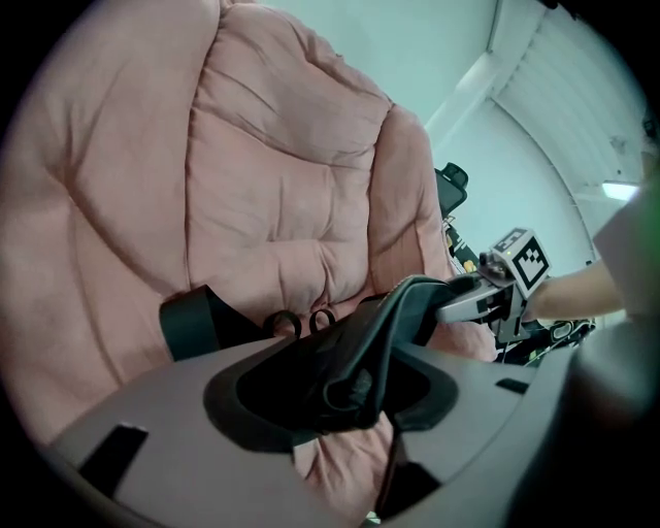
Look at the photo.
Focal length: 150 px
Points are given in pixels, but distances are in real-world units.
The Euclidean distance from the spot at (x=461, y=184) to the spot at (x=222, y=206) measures 1840 mm.
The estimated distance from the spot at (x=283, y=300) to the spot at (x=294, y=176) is 205 mm.
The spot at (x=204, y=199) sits 138 mm from the camera.
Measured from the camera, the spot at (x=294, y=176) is 228 mm away.
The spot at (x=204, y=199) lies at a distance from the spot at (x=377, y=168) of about 348 mm.
